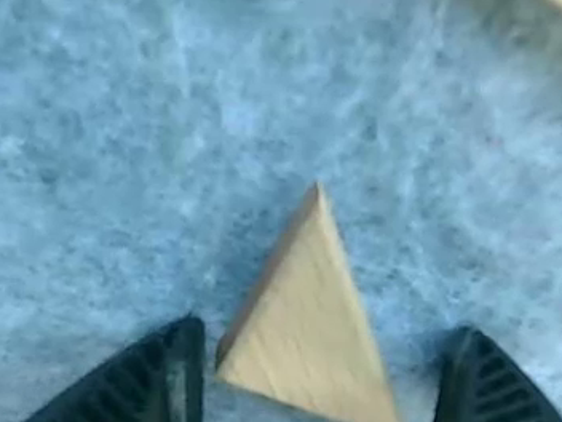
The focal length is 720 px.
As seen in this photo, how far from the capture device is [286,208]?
10.2 cm

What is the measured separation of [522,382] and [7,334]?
7.6cm

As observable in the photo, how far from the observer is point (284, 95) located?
9.5 centimetres

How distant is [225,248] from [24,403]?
0.044 m

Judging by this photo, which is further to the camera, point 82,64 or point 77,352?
point 77,352

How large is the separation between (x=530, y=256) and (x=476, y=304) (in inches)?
0.43

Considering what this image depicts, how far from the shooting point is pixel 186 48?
0.091 metres

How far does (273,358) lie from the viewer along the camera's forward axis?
0.106m

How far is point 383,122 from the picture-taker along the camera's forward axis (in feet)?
0.320

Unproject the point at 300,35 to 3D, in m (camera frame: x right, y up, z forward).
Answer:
(0.003, 0.022, 0.092)

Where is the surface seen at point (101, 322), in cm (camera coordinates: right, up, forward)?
(-2.8, -1.7, 10.9)

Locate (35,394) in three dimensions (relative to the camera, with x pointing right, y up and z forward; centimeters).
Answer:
(-4.0, -3.0, 11.5)

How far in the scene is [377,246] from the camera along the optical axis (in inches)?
4.19

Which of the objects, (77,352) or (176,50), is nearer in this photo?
(176,50)

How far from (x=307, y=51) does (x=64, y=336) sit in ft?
0.187

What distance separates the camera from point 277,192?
0.101 m

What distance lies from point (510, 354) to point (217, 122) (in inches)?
2.40

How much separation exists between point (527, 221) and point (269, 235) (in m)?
0.038

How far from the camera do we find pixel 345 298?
0.344ft

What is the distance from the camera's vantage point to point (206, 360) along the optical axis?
11.2cm

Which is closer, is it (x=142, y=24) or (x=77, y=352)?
(x=142, y=24)
